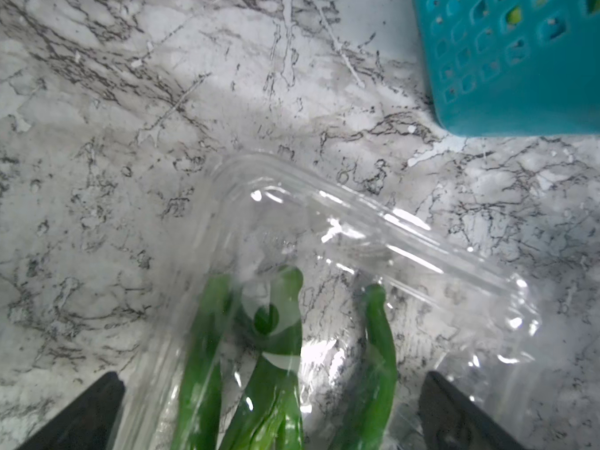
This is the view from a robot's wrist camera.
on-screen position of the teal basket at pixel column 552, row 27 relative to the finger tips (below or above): Above.
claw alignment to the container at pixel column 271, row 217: 0 cm to the right, then 2 cm up.
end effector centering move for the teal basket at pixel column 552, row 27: 9 cm to the right, then 10 cm up.
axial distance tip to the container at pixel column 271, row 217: 7 cm.
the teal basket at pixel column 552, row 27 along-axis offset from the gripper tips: 5 cm.
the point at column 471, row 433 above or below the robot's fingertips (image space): Below.
